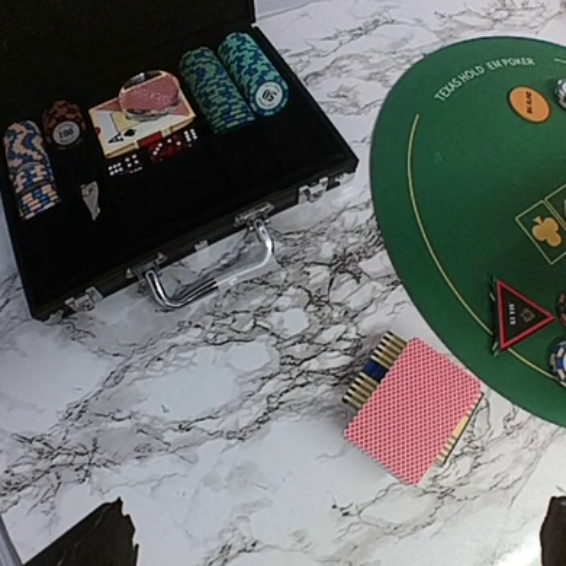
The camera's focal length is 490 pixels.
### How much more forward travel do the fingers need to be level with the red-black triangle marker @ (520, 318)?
27.8cm

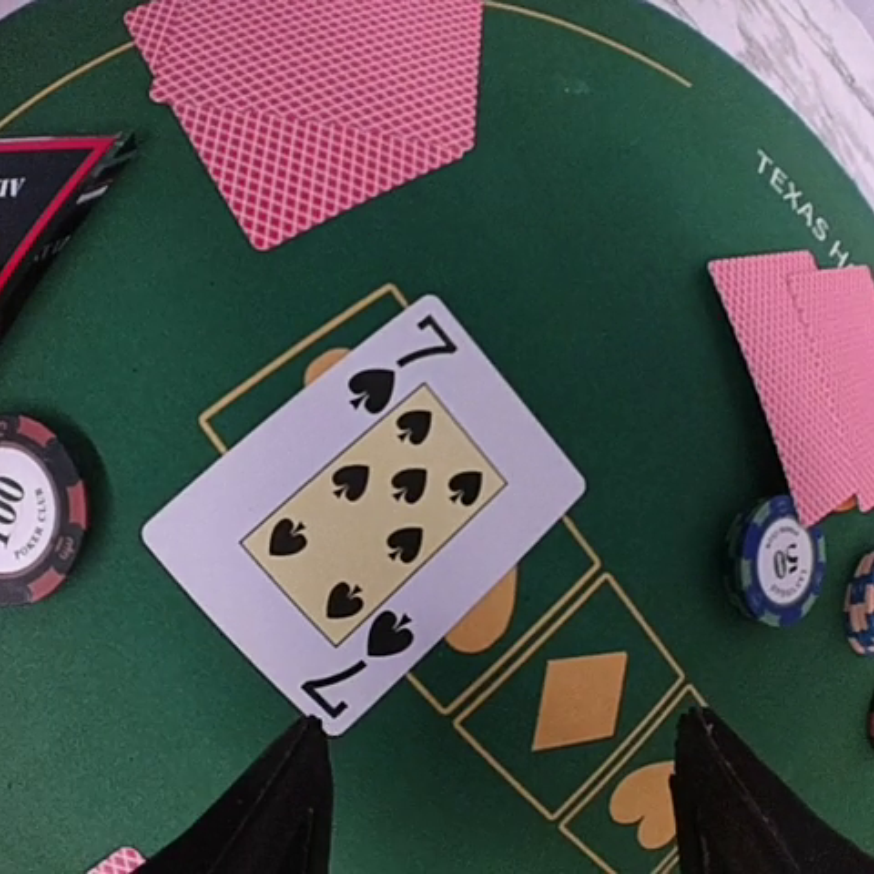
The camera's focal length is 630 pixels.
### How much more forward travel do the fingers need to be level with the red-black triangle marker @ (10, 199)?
5.4cm

